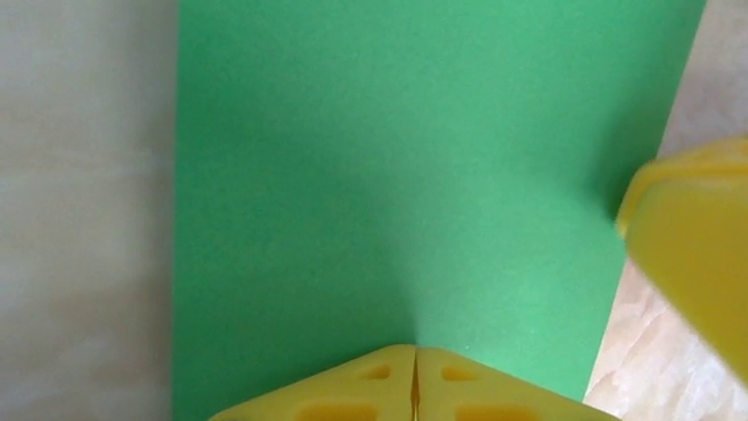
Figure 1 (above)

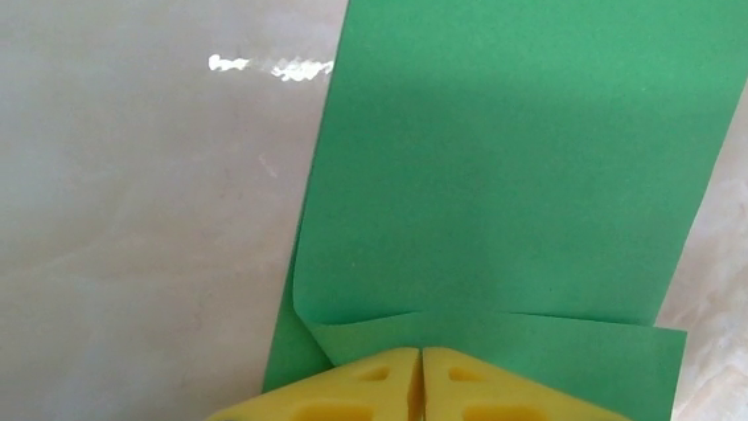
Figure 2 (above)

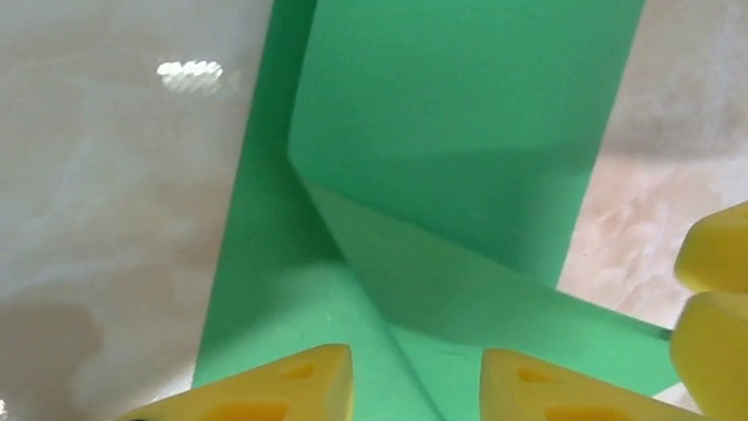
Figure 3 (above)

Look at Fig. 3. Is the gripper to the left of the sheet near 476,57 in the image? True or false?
True.
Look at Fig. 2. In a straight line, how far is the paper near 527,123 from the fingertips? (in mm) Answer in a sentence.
It measures 48 millimeters.
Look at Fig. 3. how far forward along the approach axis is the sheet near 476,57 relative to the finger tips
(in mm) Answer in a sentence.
It's 46 millimeters.
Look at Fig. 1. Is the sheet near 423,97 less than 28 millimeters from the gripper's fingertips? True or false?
False.
